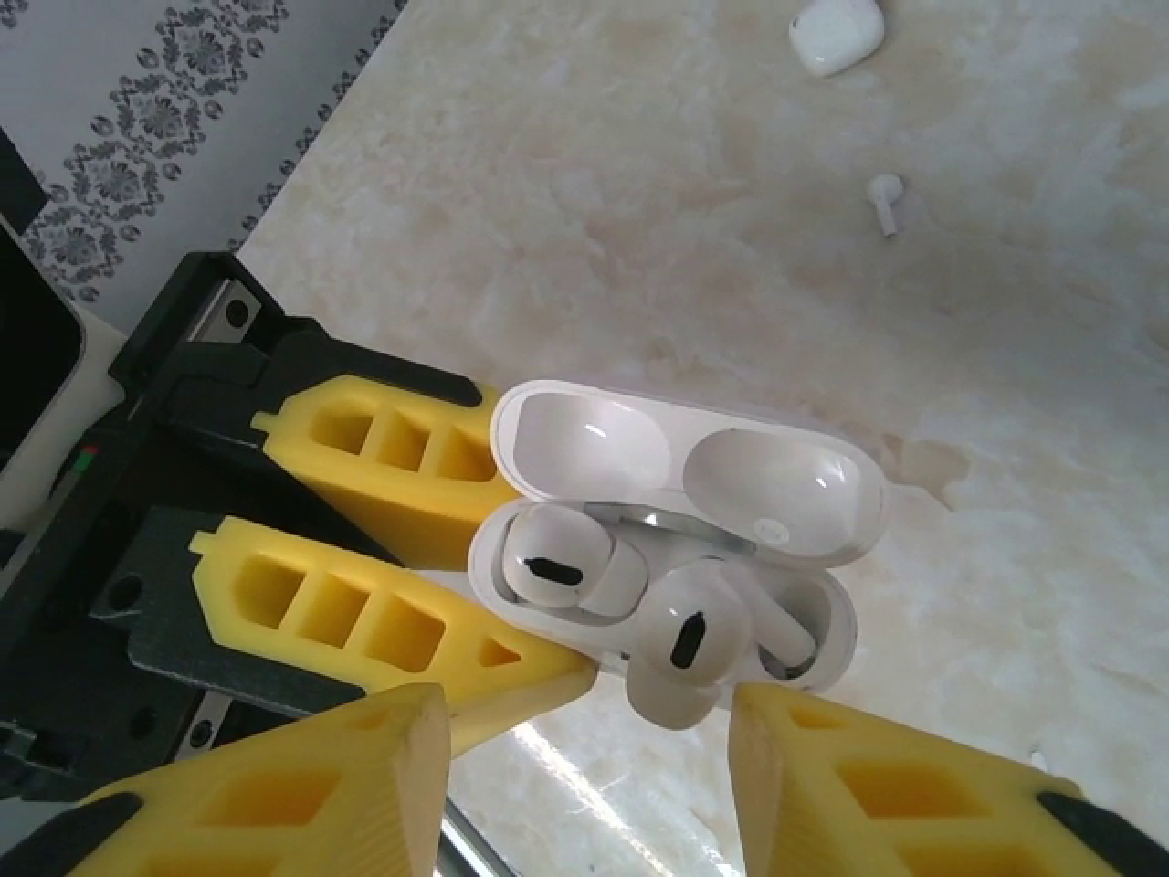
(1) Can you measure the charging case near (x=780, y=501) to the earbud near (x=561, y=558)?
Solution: approximately 4 centimeters
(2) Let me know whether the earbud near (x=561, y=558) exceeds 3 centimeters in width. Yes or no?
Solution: no
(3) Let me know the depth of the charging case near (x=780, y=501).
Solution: approximately 11 centimeters
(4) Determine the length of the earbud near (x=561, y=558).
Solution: approximately 2 centimeters
